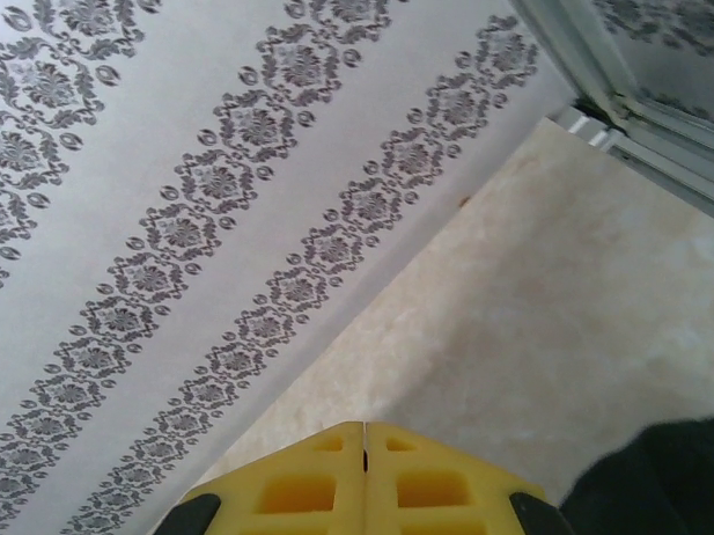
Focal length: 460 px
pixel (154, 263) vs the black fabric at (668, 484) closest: black fabric at (668, 484)
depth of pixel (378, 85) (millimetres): 378
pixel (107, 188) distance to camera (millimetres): 371
